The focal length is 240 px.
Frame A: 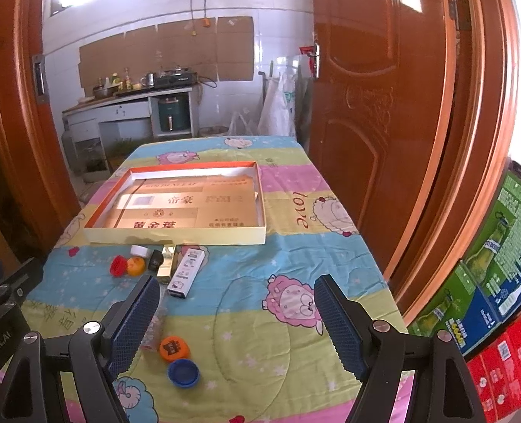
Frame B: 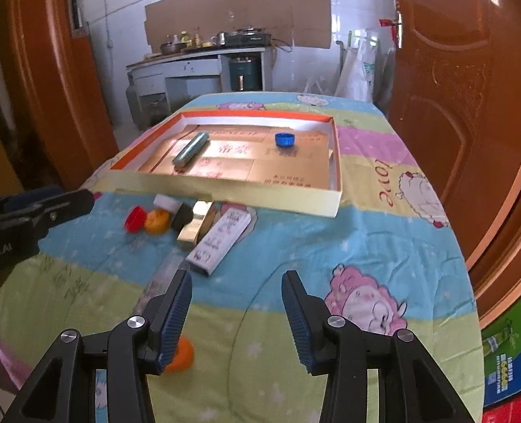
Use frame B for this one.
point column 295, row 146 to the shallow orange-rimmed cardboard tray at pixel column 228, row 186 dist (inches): 5.9
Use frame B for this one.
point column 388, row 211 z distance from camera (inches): 9.9
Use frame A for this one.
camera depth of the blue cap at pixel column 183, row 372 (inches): 7.2
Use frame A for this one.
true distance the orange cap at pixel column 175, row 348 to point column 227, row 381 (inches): 2.5
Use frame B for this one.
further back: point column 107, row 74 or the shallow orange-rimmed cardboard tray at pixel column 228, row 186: point column 107, row 74
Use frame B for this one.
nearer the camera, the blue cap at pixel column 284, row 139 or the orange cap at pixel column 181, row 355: orange cap
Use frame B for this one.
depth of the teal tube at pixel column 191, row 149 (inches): 13.4
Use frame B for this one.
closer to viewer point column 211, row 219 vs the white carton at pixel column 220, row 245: white carton at pixel column 220, row 245
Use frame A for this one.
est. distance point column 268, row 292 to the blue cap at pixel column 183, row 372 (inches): 5.5
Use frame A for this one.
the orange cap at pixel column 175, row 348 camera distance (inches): 7.9
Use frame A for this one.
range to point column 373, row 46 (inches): 21.8
